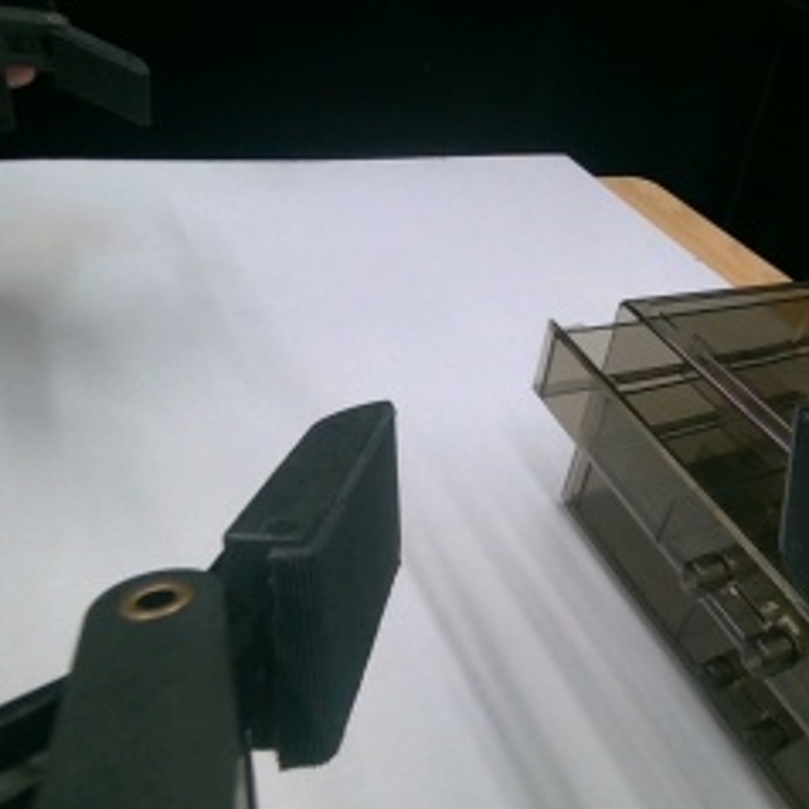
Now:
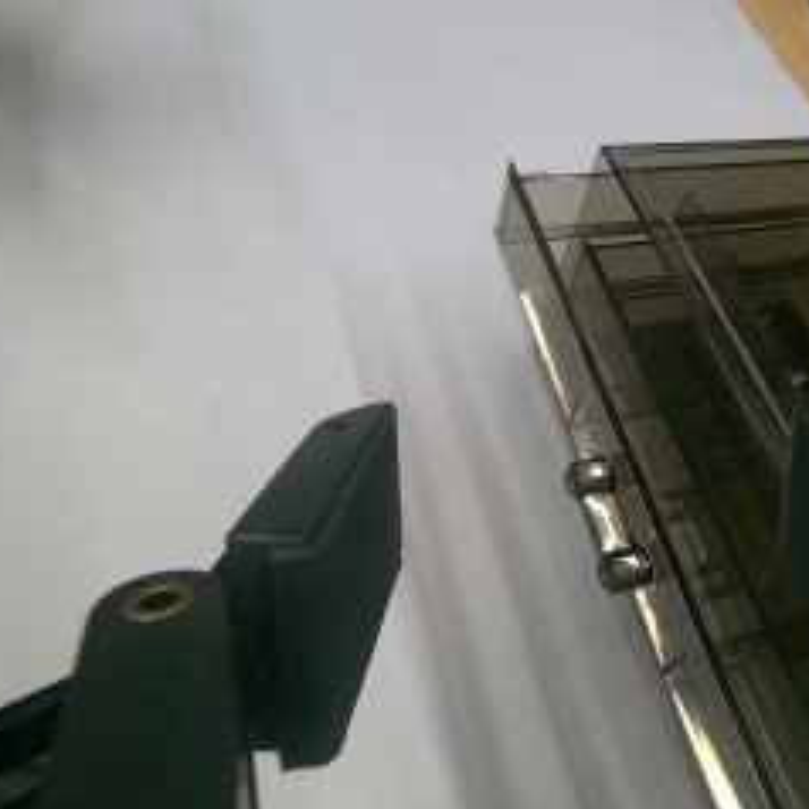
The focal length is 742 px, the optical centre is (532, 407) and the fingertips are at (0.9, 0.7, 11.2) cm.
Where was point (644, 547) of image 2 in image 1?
[782, 626]
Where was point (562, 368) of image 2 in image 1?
[636, 489]
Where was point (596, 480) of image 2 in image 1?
[717, 573]
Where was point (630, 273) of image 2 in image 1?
[663, 417]
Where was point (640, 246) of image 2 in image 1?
[665, 388]
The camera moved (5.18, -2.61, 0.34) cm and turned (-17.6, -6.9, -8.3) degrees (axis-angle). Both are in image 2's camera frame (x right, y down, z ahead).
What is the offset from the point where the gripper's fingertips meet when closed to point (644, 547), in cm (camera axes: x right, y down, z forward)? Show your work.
Same point in image 1: (782, 626)
Lens distortion: small
With the camera's turn undone = (782, 626) rotated by (17.6, 6.9, 8.3) degrees = (853, 437)
Parallax in x = 853 - 644 = 209 px
Pixels from centre = 853 - 532 = 321 px
Depth = (focal length · move right - pixels from centre · move ahead) / parallax = (742 · 5.18 - 321 · 0.34) / 209 = (3843.56 - 109.14) / 209 = 3734.42 / 209 = 17.9 cm
Right of the camera = (x - centre x) · depth / focal length = (644 - 532) · 17.9 / 742 = 2.7 cm
Down from the camera = (y - centre y) · depth / focal length = (547 - 407) · 17.9 / 742 = 3.4 cm
From the fingertips = (right, down, depth) - fingertips = (2.7, 3.4, 17.9) - (0.9, 0.7, 11.2) = (1.8, 2.7, 6.7) cm
Between the fingers? no
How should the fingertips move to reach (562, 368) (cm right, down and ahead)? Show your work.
Same point in image 1: (636, 489)
Lens distortion: small
With the camera's turn undone = (636, 489) rotated by (17.6, 6.9, 8.3) degrees = (735, 280)
Parallax in x = 735 - 562 = 173 px
Pixels from centre = 735 - 532 = 203 px
Depth = (focal length · move right - pixels from centre · move ahead) / parallax = (742 · 5.18 - 203 · 0.34) / 173 = (3843.56 - 69.02) / 173 = 3774.54 / 173 = 21.8 cm
Right of the camera = (x - centre x) · depth / focal length = (562 - 532) · 21.8 / 742 = 0.9 cm
Down from the camera = (y - centre y) · depth / focal length = (368 - 407) · 21.8 / 742 = -1.1 cm
From the fingertips = (right, down, depth) - fingertips = (0.9, -1.1, 21.8) - (0.9, 0.7, 11.2) = (0.0, -1.8, 10.6) cm
Between the fingers? no
